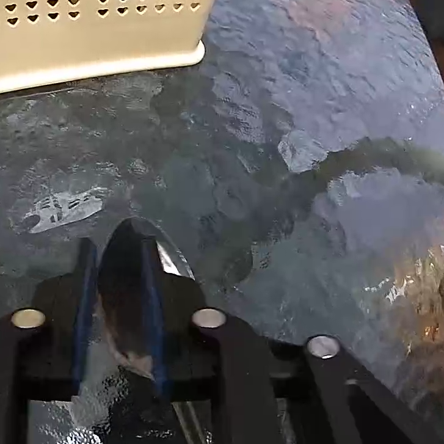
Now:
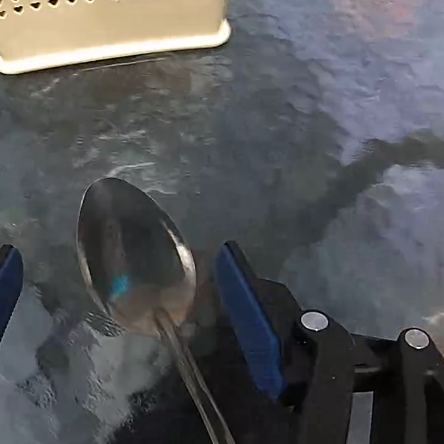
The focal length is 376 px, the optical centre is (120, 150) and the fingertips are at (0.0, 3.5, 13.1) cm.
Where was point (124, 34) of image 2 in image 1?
[103, 53]
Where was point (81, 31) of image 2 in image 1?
[58, 50]
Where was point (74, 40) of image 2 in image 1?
[48, 60]
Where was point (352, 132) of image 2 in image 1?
[315, 144]
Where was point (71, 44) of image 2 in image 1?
[45, 63]
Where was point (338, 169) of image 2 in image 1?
[298, 179]
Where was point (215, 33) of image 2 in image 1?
[191, 52]
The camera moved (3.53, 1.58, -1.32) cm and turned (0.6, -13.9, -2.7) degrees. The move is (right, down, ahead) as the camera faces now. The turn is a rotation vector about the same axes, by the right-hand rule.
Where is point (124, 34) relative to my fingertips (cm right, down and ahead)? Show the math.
In image 1: (103, 53)
Lens distortion: small
Without the rotation = (103, 53) rotated by (-0.6, 13.9, 2.7) degrees = (200, 57)
Shift in x = 200 - 124 = 76 px
Pixels from centre = 200 - 120 = 80 px
Depth = (focal length · move right - pixels from centre · move ahead) / shift = (376 · 3.53 - 80 · (-1.32)) / 76 = (1327.28 - (-105.6)) / 76 = 1432.88 / 76 = 18.9 cm
Right of the camera ≈ 0.2 cm
Down from the camera ≈ -6.1 cm
Offset = (right, down, depth) - fingertips = (0.2, -6.1, 18.9) - (0.0, 3.5, 13.1) = (0.2, -9.6, 5.8) cm
Between the fingers? no
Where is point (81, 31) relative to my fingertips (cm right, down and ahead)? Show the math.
In image 1: (58, 50)
Lens distortion: small
Without the rotation = (58, 50) rotated by (-0.6, 13.9, 2.7) degrees = (154, 54)
Shift in x = 154 - 81 = 73 px
Pixels from centre = 154 - 120 = 34 px
Depth = (focal length · move right - pixels from centre · move ahead) / shift = (376 · 3.53 - 34 · (-1.32)) / 73 = (1327.28 - (-44.88)) / 73 = 1372.16 / 73 = 18.8 cm
Right of the camera ≈ -2.1 cm
Down from the camera ≈ -6.2 cm
Offset = (right, down, depth) - fingertips = (-2.1, -6.2, 18.8) - (0.0, 3.5, 13.1) = (-2.1, -9.7, 5.7) cm
Between the fingers? no
